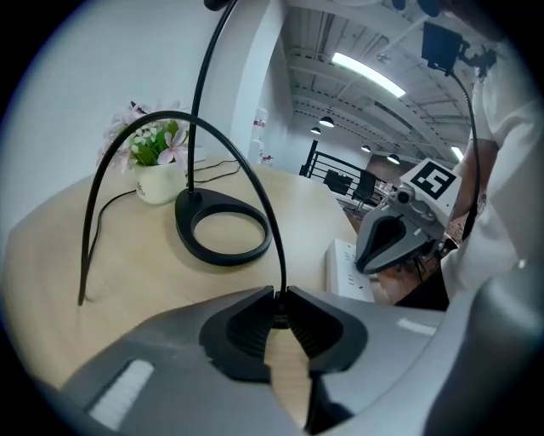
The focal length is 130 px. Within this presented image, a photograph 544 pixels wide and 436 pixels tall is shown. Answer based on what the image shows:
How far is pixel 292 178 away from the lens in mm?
605

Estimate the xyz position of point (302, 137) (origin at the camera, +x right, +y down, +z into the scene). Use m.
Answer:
(0.982, -2.897, 4.011)

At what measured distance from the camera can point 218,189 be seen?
320mm

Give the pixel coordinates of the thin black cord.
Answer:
[195, 120]

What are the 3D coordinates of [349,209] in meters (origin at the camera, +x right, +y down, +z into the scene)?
(1.699, -0.227, 2.645)

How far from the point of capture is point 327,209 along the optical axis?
0.39 metres

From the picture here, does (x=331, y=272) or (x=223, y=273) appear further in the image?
(x=331, y=272)

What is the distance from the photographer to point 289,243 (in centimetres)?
22.0

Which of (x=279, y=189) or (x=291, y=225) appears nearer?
(x=291, y=225)

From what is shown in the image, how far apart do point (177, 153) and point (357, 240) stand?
1.049 ft

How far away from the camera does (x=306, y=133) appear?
3.94m

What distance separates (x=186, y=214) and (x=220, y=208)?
2.57 inches

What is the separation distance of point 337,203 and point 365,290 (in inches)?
15.67

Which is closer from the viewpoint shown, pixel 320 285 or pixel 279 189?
pixel 320 285

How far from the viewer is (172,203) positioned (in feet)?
0.72

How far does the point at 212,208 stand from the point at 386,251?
0.921 ft

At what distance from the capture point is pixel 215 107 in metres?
0.74

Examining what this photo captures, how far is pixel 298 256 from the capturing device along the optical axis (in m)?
0.20
